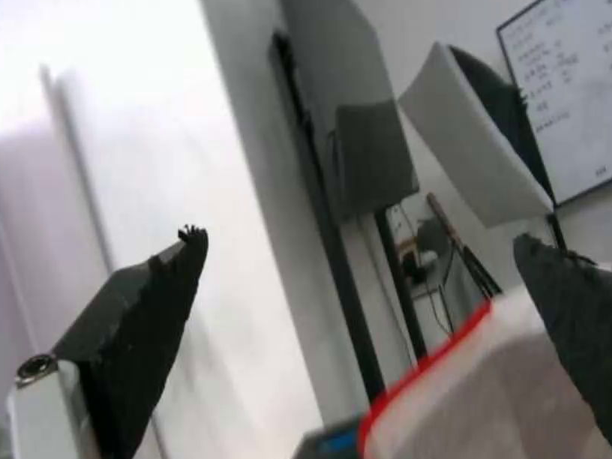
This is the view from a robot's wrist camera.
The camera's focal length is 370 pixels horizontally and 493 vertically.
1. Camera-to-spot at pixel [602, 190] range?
223.6cm
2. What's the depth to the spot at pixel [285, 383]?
88.6cm
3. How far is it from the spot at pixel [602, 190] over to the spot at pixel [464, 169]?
132.3cm
